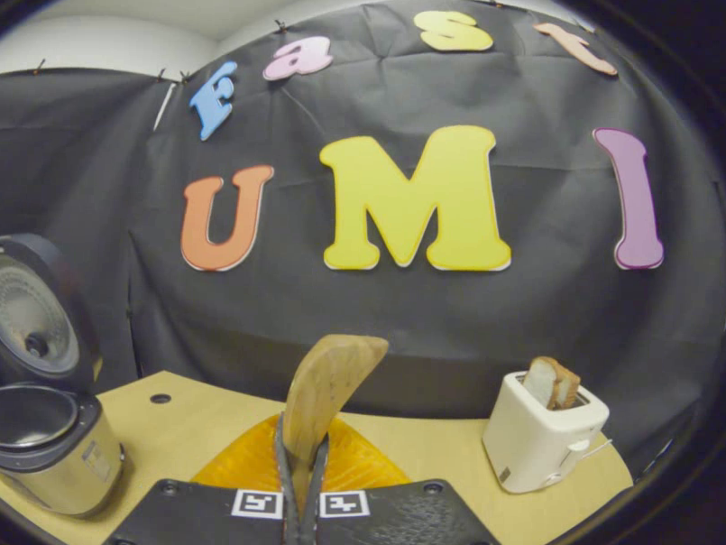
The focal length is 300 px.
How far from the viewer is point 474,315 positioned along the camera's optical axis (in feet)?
1.653

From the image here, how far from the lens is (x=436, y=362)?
0.525 m

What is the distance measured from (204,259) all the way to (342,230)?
1.226ft

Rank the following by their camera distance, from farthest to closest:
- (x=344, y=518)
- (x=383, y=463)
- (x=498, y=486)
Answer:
(x=498, y=486) → (x=383, y=463) → (x=344, y=518)

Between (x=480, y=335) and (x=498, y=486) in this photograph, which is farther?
(x=480, y=335)

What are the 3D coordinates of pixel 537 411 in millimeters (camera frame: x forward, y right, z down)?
(305, 249, 192)

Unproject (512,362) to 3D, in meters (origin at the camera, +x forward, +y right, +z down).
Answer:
(0.483, 0.290, 0.174)

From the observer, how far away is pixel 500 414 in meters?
0.407

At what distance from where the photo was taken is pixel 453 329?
51.7 centimetres

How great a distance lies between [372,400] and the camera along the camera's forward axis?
0.564 metres

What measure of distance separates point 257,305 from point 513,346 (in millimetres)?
541

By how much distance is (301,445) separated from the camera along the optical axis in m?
0.093

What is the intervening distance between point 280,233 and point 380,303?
275 mm

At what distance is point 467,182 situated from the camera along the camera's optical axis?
50.1cm

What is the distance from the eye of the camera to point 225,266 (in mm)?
656

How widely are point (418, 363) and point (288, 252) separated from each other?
370 mm

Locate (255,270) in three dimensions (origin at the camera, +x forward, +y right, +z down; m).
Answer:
(0.635, -0.238, -0.010)

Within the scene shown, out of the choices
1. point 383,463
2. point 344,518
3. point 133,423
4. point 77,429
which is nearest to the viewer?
point 344,518

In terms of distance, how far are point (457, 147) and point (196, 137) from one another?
739 mm

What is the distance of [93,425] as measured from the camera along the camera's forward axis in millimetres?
179

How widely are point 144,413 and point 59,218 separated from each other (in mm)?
764

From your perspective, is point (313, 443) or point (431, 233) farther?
point (431, 233)

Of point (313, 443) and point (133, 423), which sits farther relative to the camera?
point (133, 423)
